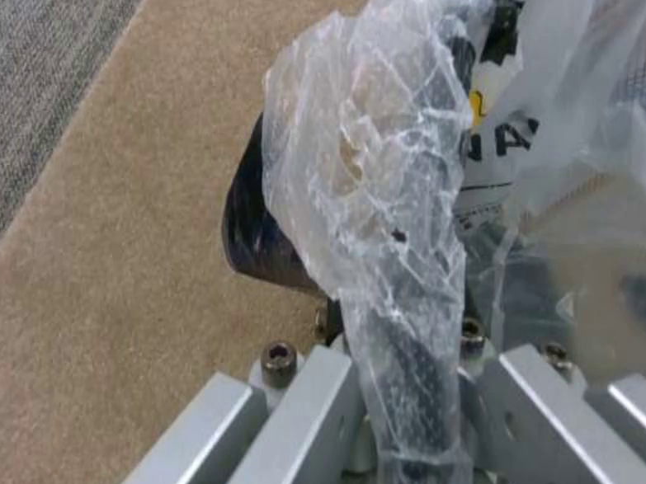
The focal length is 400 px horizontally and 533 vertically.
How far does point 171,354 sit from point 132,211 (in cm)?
10.9

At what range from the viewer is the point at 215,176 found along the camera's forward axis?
407 millimetres

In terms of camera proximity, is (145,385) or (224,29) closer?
(145,385)

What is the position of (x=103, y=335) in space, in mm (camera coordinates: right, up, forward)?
(-189, -61, 363)

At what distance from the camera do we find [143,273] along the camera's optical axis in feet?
1.242

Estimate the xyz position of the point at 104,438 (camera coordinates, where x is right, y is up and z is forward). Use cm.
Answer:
(-17.9, -12.1, 34.4)

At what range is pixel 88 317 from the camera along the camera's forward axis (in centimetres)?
36.5

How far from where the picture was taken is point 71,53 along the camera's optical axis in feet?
1.409

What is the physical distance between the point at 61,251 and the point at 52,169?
62 mm

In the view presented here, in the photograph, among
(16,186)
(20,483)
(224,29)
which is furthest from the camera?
(224,29)

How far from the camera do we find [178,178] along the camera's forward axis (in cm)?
40.3

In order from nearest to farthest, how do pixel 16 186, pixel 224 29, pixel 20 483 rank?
1. pixel 20 483
2. pixel 16 186
3. pixel 224 29

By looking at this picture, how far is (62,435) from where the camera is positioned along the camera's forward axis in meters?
0.342

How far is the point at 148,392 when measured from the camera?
0.356 meters

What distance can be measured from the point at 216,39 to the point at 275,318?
238mm

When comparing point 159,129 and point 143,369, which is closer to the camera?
point 143,369

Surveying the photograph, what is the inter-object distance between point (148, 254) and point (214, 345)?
89 mm

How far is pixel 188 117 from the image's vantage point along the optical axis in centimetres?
41.9

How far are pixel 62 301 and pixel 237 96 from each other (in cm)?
21.6

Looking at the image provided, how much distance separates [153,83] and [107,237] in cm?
12.8

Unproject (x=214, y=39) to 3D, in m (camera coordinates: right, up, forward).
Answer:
(-0.115, 0.164, 0.444)

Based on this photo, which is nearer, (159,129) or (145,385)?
(145,385)

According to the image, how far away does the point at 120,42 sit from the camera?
16.94 inches
